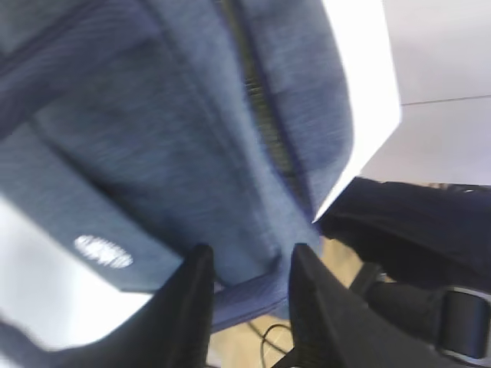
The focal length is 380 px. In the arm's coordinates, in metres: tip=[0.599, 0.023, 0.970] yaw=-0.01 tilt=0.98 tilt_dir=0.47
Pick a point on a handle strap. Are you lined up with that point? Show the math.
Handle strap: pixel (245, 295)
Where the gripper would land, going straight down: (3, 231)
Error right in the image ~ 0.008 m
Error up in the image ~ -0.008 m
Image right, in the arm's axes = (cos(yaw), sin(yaw)) = (cos(-0.01), sin(-0.01)) = (1.000, -0.010)
Image up, in the arm's axes = (-sin(yaw), cos(yaw)) = (0.010, 1.000)
Move = error right * image right + error up * image up = 0.008 * (1.000, -0.010) + (-0.008) * (0.010, 1.000) = (0.008, -0.008) m
New position = tip + move = (0.599, 0.023) + (0.008, -0.008) = (0.607, 0.015) m
Distance to move = sqrt(0.008**2 + (-0.008)**2) = 0.011 m
Lined up (within 0.02 m)? 0.011 < 0.02, so yes
